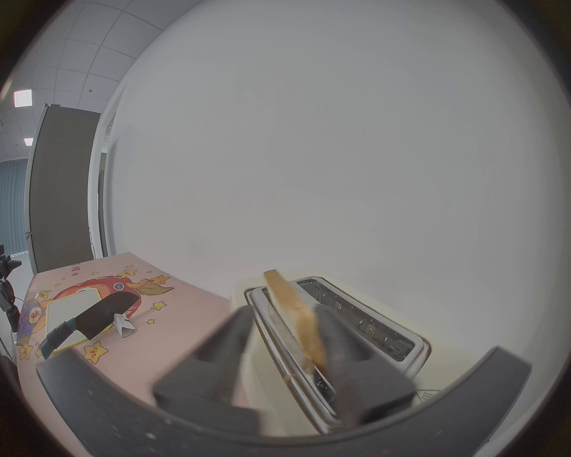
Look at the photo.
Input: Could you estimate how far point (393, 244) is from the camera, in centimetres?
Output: Its depth is about 23.2 cm.
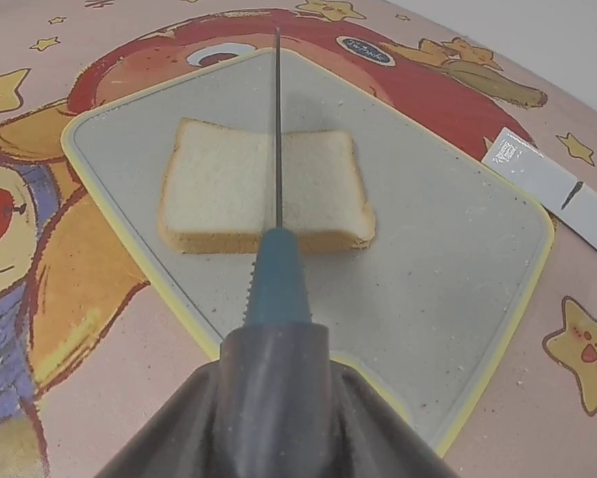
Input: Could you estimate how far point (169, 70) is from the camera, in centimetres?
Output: Its depth is about 24.3 cm.
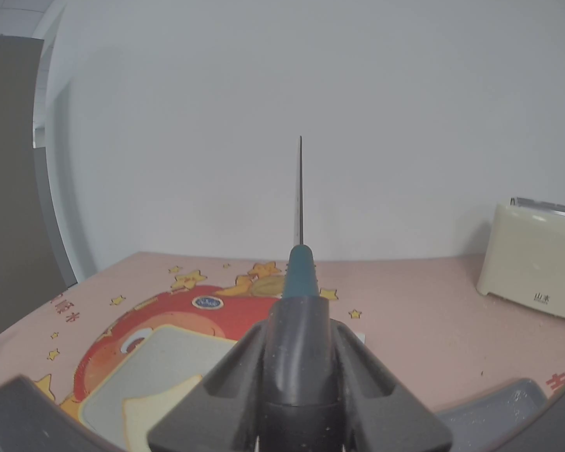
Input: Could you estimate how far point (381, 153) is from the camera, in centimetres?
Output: Its depth is about 36.1 cm.
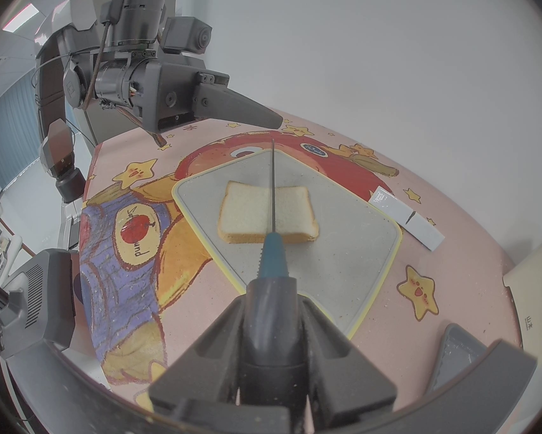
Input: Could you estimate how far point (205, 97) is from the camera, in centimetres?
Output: Its depth is about 10.9 cm.
